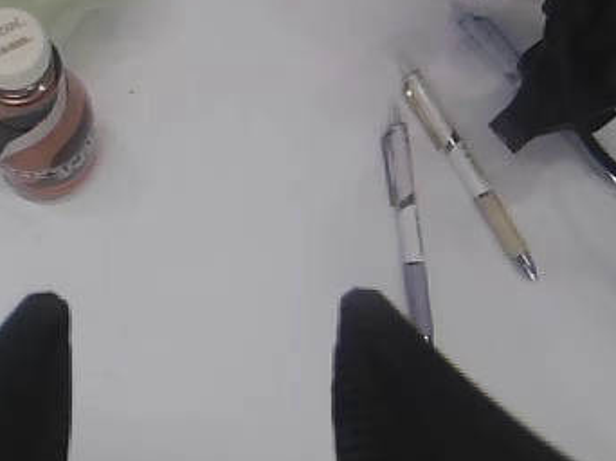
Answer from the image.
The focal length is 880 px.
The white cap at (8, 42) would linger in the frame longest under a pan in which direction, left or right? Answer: left
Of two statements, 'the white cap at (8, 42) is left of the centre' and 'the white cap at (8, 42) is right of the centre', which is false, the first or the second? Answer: the second
